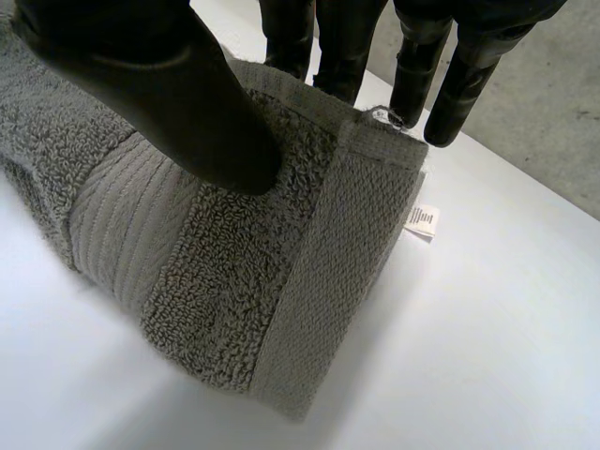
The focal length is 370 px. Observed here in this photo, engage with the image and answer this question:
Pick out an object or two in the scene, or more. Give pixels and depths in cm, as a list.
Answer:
- small white label (422, 222): 31.1 cm

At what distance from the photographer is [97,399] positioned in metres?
0.135

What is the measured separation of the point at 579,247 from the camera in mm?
413

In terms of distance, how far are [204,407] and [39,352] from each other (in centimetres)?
6.6

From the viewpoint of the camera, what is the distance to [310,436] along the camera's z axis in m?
0.153

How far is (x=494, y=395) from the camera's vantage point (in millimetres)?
205

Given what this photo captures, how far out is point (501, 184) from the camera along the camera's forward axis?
1.562 feet

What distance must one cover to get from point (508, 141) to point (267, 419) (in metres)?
0.591

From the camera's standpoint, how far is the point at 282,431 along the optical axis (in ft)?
0.493

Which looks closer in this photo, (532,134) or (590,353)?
(590,353)

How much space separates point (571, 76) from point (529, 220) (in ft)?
0.833

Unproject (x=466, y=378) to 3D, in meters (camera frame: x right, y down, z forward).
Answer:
(0.096, 0.088, 0.207)

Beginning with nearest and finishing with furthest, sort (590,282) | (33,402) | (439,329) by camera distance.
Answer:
(33,402), (439,329), (590,282)

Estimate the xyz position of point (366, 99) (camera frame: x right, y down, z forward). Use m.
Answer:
(0.099, -0.173, 0.523)

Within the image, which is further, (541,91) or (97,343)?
(541,91)

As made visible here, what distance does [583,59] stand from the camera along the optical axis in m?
0.497

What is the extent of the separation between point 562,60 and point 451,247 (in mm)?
407

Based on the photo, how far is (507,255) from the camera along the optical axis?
32.6 centimetres
